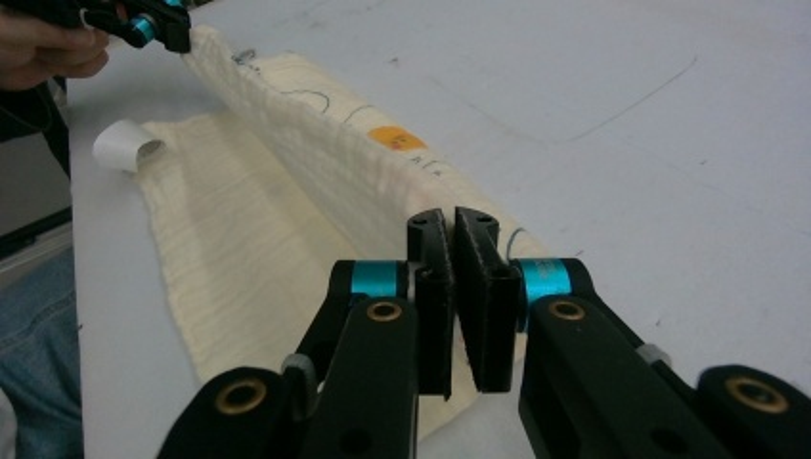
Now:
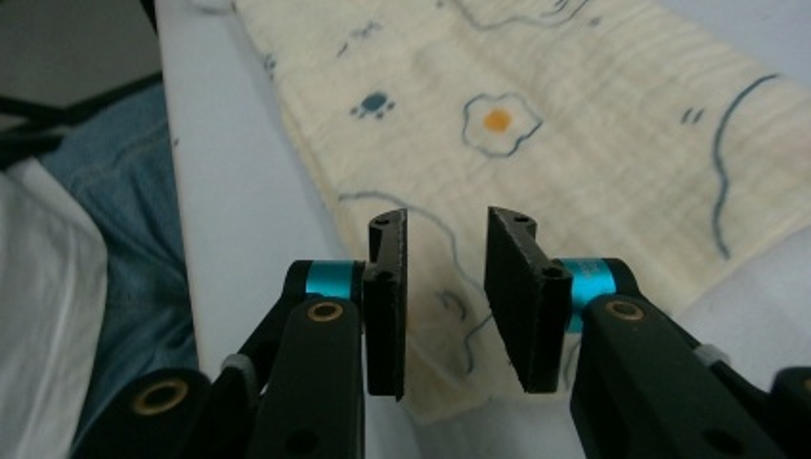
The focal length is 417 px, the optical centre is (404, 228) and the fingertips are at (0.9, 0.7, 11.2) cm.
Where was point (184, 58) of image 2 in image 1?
[92, 245]
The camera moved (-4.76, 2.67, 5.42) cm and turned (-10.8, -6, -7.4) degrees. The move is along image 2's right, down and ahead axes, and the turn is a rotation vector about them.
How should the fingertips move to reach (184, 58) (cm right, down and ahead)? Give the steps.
In image 1: (92, 245)
Lens distortion: small
Without the rotation = (92, 245) rotated by (10.8, 6, 7.4) degrees = (156, 132)
Disparity in y = 132 - 58 = 74 px
Pixels from centre = 132 - 228 = -96 px
Depth = (focal length · move down - pixels from centre · move ahead) / disparity = (417 · 2.67 - (-96) · 5.42) / 74 = (1113.39 - (-520.32)) / 74 = 1633.71 / 74 = 22.1 cm
Right of the camera ≈ -11.8 cm
Down from the camera ≈ -9.1 cm
Offset = (right, down, depth) - fingertips = (-11.8, -9.1, 22.1) - (0.9, 0.7, 11.2) = (-12.7, -9.8, 10.9) cm
Between the fingers? no
